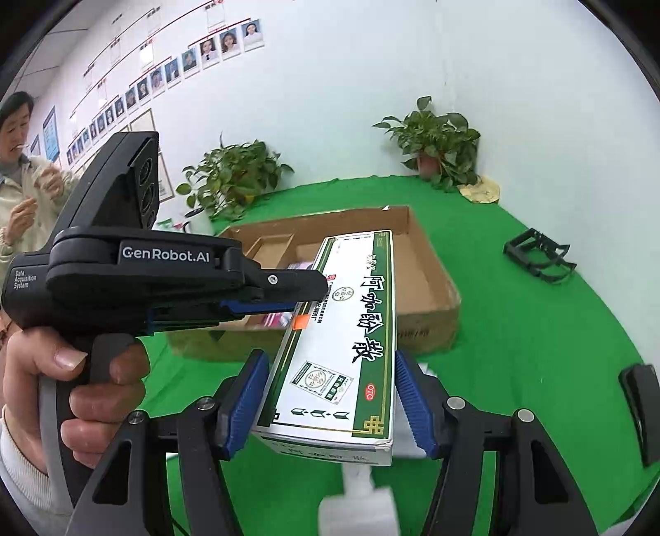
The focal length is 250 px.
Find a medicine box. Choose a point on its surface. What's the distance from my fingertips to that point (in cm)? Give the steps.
Where the fingertips would meet: pixel (333, 355), depth ≈ 12.9 cm
Medicine box: pixel (351, 330), depth ≈ 13.5 cm
Ahead = object depth - fingertip depth = 13.5 - 12.9 = 0.6 cm
Right of the fingertips ≈ 1.0 cm
Down from the fingertips ≈ -1.2 cm
Total distance = √(ahead² + right² + down²) = √(0.6² + 1.0² + (-1.2)²) = 1.7 cm
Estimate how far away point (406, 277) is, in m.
0.456
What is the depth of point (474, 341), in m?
0.323
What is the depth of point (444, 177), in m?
0.895
